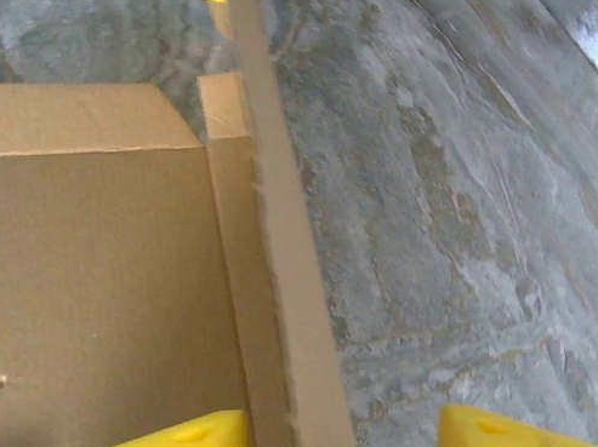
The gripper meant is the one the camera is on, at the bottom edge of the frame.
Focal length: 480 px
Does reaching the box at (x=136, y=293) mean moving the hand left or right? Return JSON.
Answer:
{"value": "left"}
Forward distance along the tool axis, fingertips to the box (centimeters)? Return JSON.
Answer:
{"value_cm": 14.6}
